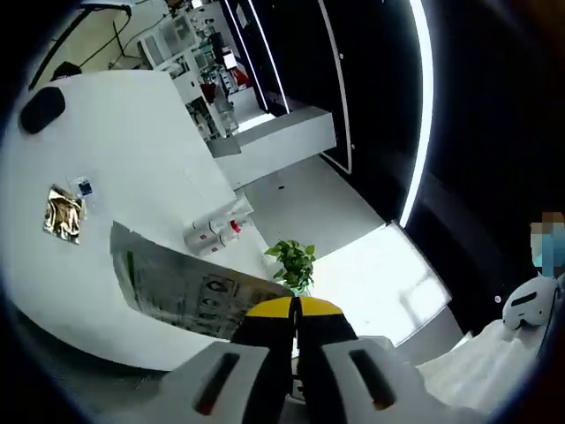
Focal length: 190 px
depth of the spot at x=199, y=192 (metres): 0.67
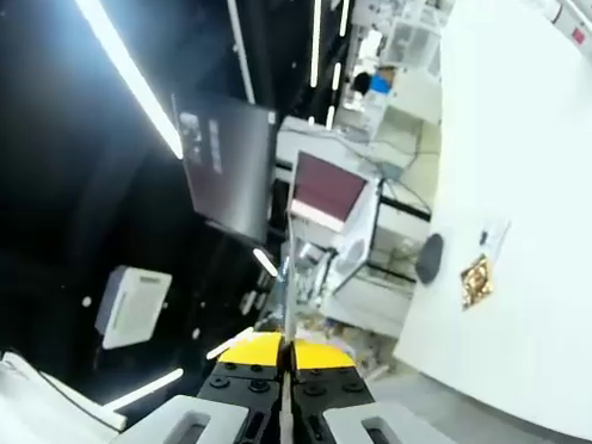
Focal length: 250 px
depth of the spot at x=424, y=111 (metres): 2.43
